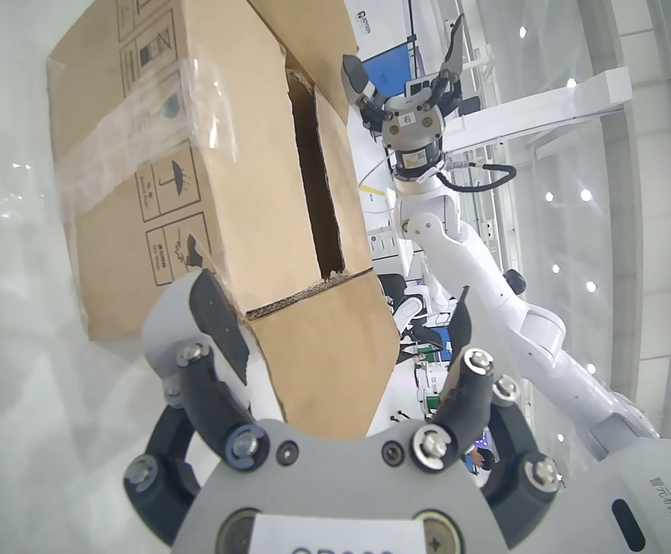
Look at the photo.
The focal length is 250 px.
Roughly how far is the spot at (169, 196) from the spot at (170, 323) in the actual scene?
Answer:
About 3.7 inches.
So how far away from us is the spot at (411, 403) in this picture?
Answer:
About 170.7 inches.
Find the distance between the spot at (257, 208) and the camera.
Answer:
About 6.3 inches.
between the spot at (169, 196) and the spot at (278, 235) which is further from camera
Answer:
The spot at (278, 235).
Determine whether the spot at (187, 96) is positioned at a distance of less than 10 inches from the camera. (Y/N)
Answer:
Y.
